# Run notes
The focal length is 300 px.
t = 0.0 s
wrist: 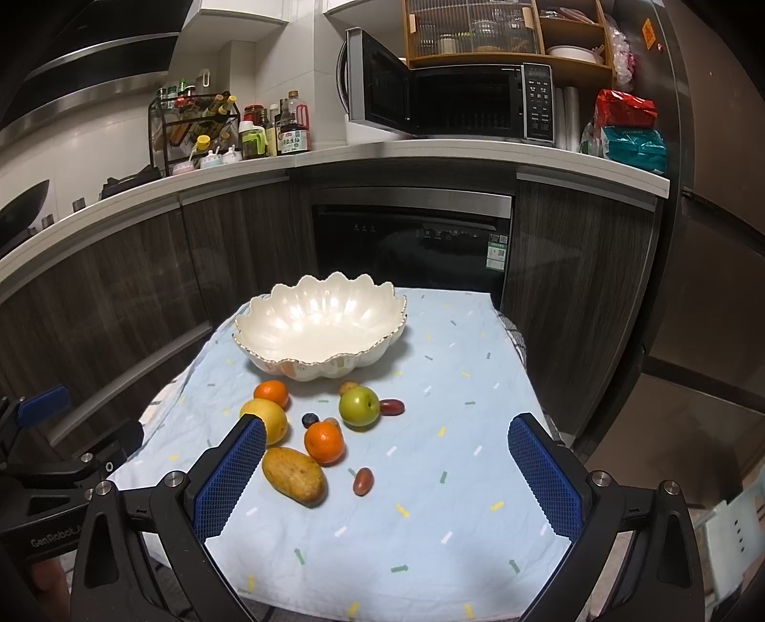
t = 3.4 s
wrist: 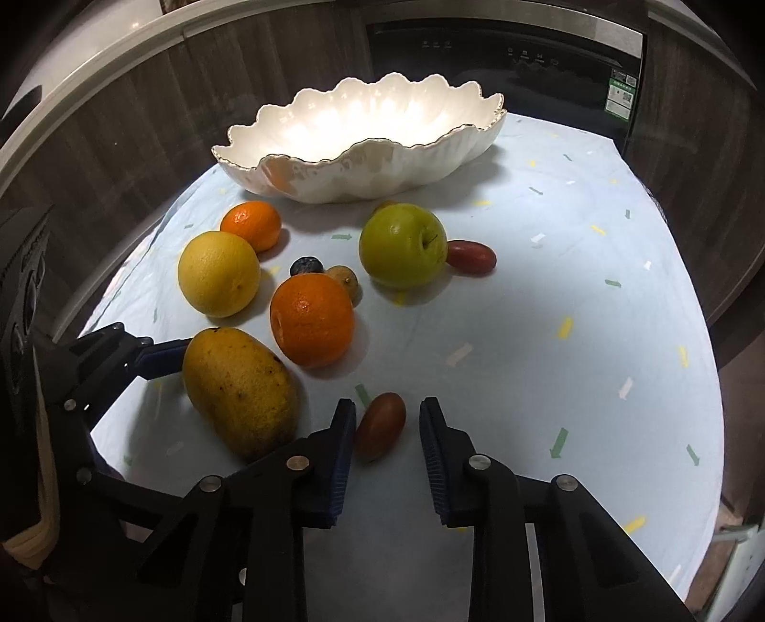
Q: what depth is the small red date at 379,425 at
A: ~11.4 cm
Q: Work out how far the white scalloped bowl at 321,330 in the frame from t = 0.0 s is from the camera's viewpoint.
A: ~52.1 cm
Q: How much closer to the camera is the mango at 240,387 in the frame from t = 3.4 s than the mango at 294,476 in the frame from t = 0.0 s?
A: 13.5 cm
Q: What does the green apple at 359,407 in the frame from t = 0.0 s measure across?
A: ~4.6 cm
